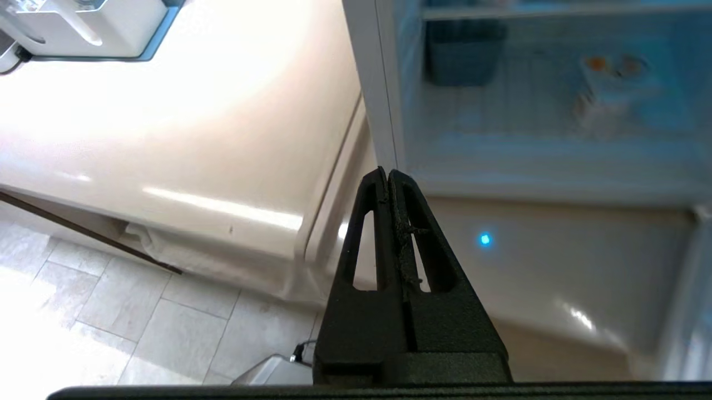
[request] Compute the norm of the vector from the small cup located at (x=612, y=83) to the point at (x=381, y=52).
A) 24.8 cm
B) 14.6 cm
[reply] A)
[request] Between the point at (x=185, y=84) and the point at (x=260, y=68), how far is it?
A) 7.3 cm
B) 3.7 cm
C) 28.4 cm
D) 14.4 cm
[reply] D)
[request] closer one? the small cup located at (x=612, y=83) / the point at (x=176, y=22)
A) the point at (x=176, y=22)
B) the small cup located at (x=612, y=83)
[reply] B)
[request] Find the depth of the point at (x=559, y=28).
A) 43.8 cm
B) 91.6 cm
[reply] A)
